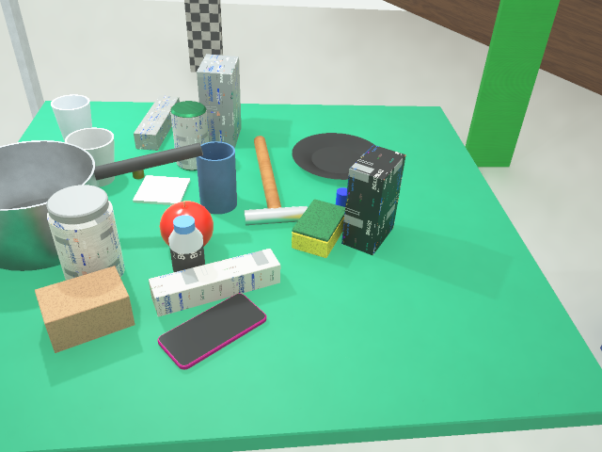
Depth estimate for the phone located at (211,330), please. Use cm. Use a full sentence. The scene depth at the phone located at (211,330) is 77.6 centimetres.
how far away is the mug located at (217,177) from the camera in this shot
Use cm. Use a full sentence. The image puts the mug located at (217,177) at a depth of 95.8 centimetres.
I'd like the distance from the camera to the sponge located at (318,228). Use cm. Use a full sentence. From the viewpoint of this photo, the sponge located at (318,228) is 91.5 centimetres away.
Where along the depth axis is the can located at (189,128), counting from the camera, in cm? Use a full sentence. From the viewpoint of this photo, the can located at (189,128) is 105.6 centimetres away.
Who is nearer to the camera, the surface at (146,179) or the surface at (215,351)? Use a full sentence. Comparing how far the surface at (146,179) and the surface at (215,351) are from the camera, the nearer is the surface at (215,351).
